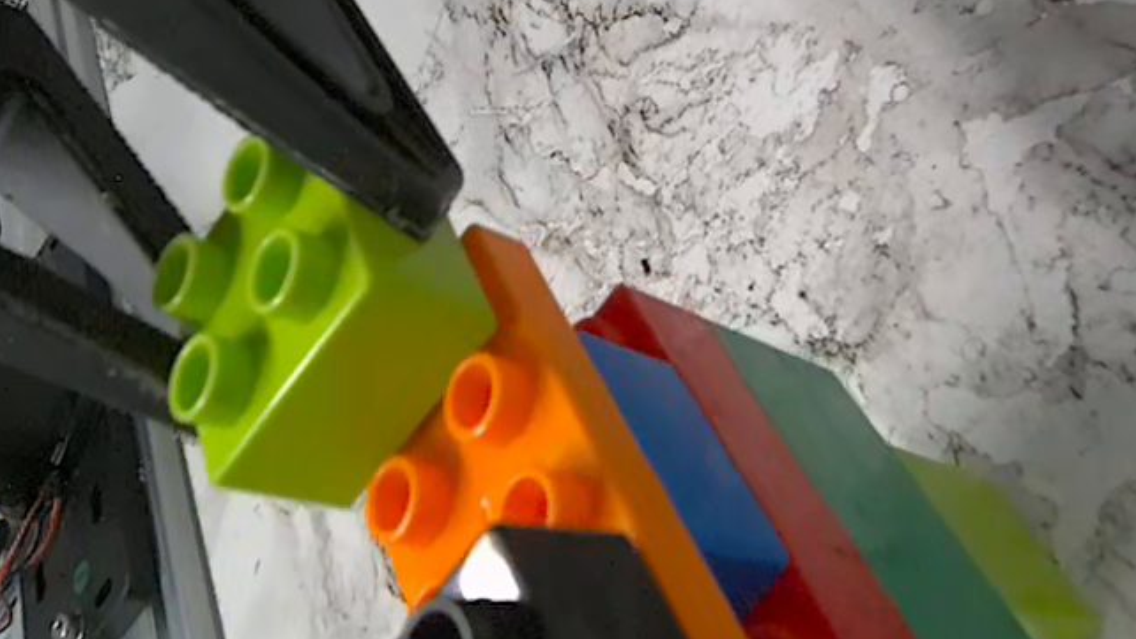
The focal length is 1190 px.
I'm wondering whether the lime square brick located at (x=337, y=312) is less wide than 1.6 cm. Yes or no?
No.
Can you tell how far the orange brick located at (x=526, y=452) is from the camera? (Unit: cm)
13.5 cm.
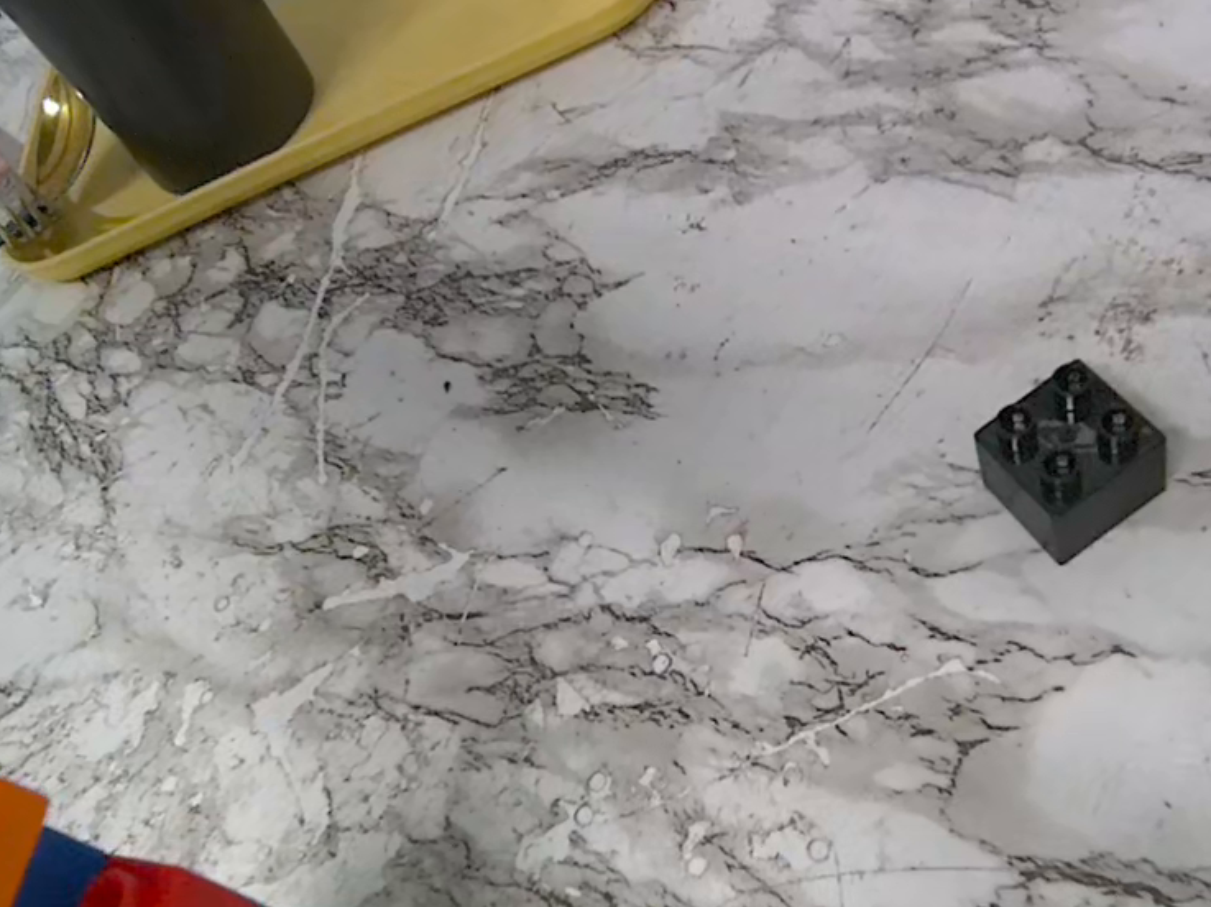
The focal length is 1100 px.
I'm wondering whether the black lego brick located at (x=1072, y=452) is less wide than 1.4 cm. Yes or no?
No.
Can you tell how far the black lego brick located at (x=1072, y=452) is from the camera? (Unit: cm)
25.4 cm.
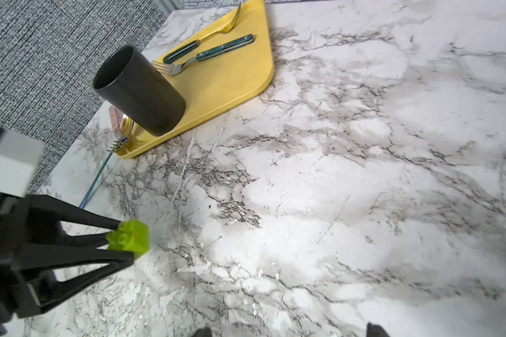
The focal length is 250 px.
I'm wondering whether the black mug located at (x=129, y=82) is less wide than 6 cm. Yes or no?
No.
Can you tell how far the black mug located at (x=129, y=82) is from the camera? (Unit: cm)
33.9 cm.
